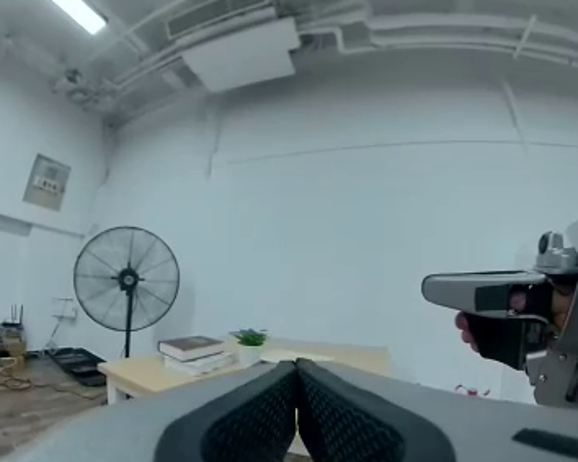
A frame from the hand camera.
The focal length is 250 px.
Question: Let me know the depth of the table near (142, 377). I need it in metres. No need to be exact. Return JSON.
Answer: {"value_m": 0.6}

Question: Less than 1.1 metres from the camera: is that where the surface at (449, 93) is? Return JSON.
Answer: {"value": false}

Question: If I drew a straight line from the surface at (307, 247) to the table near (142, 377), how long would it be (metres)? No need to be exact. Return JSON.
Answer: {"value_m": 1.3}

